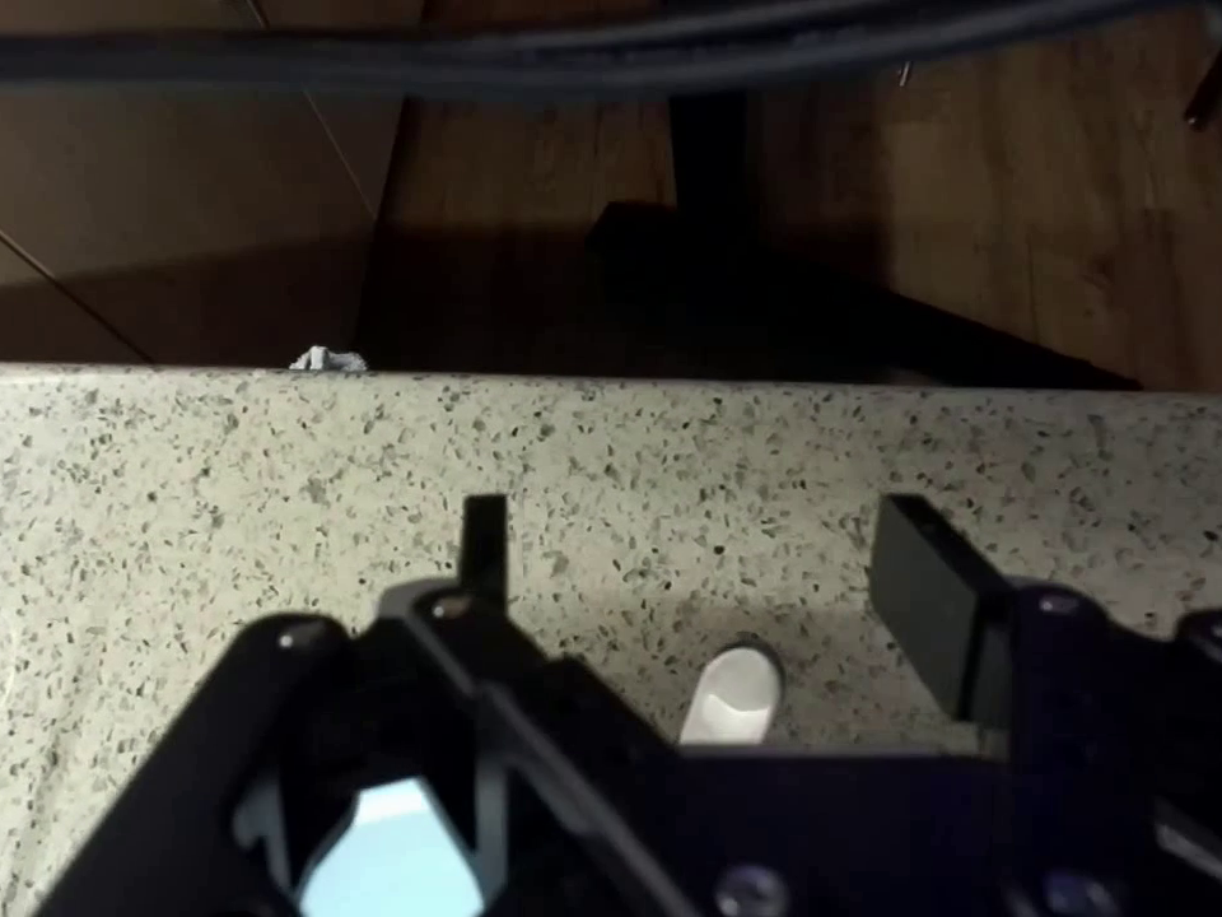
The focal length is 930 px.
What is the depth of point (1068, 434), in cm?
25.8
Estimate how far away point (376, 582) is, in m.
0.279
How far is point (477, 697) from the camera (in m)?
0.098
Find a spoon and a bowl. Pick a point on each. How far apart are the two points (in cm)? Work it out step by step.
Spoon: at (735, 694), depth ≈ 23.5 cm
Bowl: at (396, 860), depth ≈ 23.4 cm
Difference across the image ≈ 9.4 cm
Depth difference = 23.5 - 23.4 = 0.1 cm
Total distance = sqrt(difference across the image^2 + depth difference^2) = sqrt(9.4^2 + 0.1^2) = 9.4 cm
